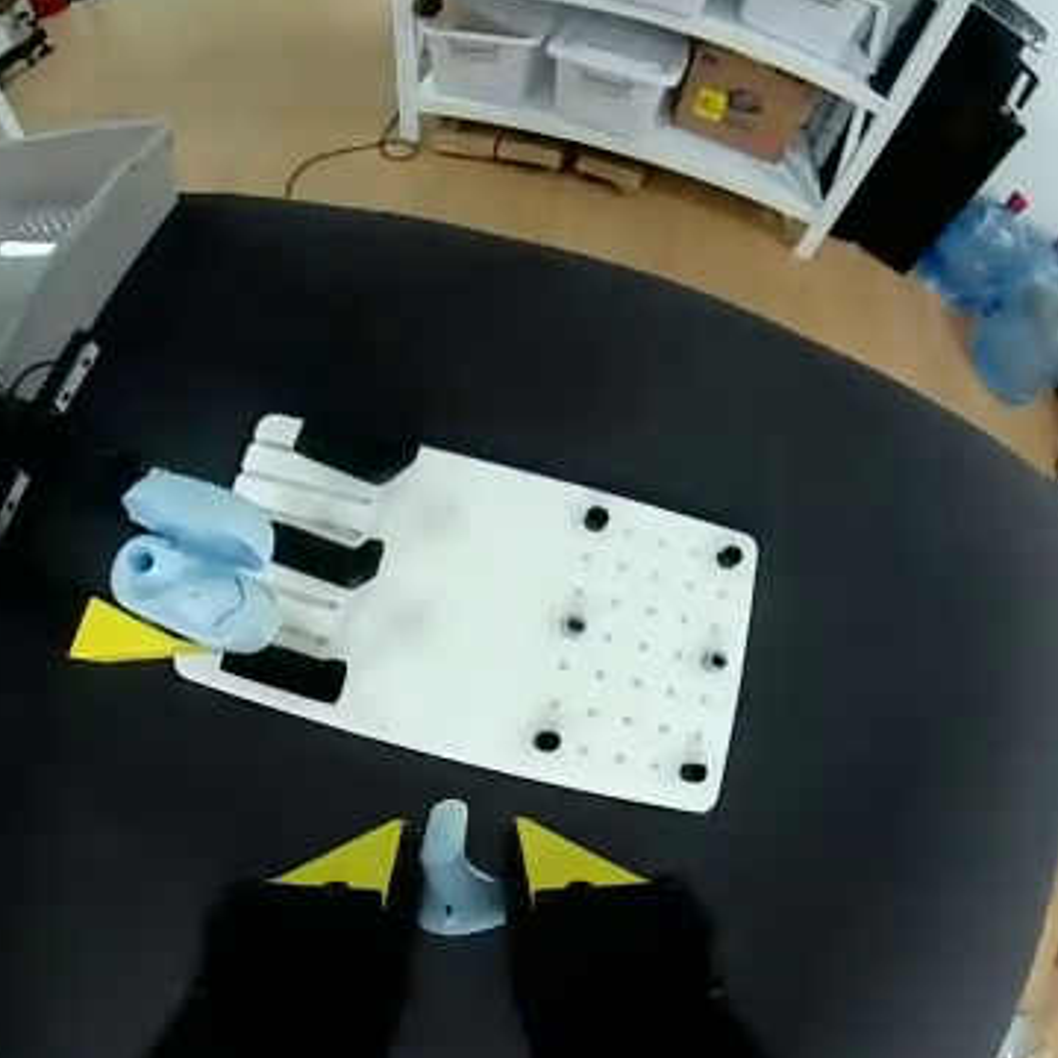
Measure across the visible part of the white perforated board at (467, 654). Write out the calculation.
Real span: about 15.6 cm
Edge pixels: (440, 757), (515, 473)
Span in the image = sqrt((515 - 440)^2 + (757 - 473)^2) = 294 px
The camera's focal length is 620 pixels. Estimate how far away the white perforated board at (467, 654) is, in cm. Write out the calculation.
Distance = focal length * real span / span in the image = 620 * 15.6 / 294 = 32.9 cm
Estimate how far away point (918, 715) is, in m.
0.32
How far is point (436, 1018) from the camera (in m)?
0.27
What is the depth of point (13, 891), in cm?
26.7
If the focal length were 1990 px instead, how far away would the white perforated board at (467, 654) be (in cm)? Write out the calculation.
Distance = focal length * real span / span in the image = 1990 * 15.6 / 294 = 105.6 cm
